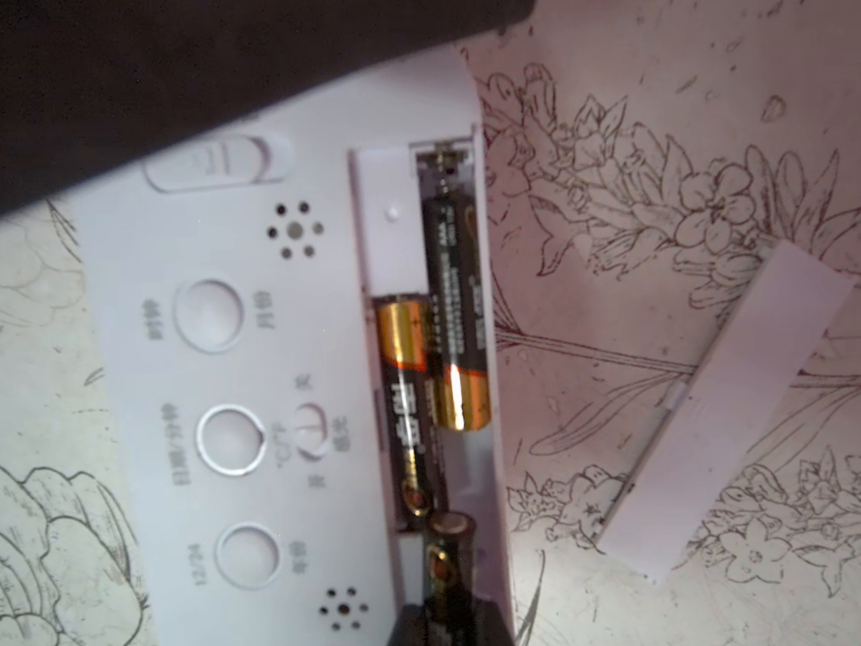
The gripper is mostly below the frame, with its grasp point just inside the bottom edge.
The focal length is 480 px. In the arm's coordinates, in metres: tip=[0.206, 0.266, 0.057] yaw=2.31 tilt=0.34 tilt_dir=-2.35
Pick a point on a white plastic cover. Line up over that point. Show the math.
White plastic cover: at (730, 416)
Going straight down, the gripper lands at: (450, 633)
Gap right in the picture ≈ 0.078 m
Gap up in the picture ≈ 0.030 m
Picture right, in the arm's axes = (cos(yaw), sin(yaw)) = (cos(2.31), sin(2.31)) = (-0.674, 0.739)
Picture up, in the arm's axes = (-sin(yaw), cos(yaw)) = (-0.739, -0.674)
Move = gap right × picture right + gap up × picture up = 0.078 × (-0.674, 0.739) + 0.030 × (-0.739, -0.674) = (-0.075, 0.037) m
Goal = tip + move = (0.206, 0.266) + (-0.075, 0.037) = (0.131, 0.303) m
Distance to move = √((-0.075)² + 0.037²) = 0.084 m
Lined up to begin with (within 0.02 m)? 0.084 ≥ 0.02, so no
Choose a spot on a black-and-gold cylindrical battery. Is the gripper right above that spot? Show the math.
Black-and-gold cylindrical battery: at (446, 608)
Going straight down, the gripper lands at: (450, 633)
Gap right in the picture ≈ -0.001 m
Gap up in the picture ≈ 0.009 m
Picture right, in the arm's axes = (cos(yaw), sin(yaw)) = (cos(2.31), sin(2.31)) = (-0.674, 0.739)
Picture up, in the arm's axes = (-sin(yaw), cos(yaw)) = (-0.739, -0.674)
Move = gap right × picture right + gap up × picture up = -0.001 × (-0.674, 0.739) + 0.009 × (-0.739, -0.674) = (-0.006, -0.007) m
Goal = tip + move = (0.206, 0.266) + (-0.006, -0.007) = (0.200, 0.259) m
Distance to move = √((-0.006)² + (-0.007)²) = 0.009 m
Lined up (within 0.02 m)? 0.009 < 0.02, so yes
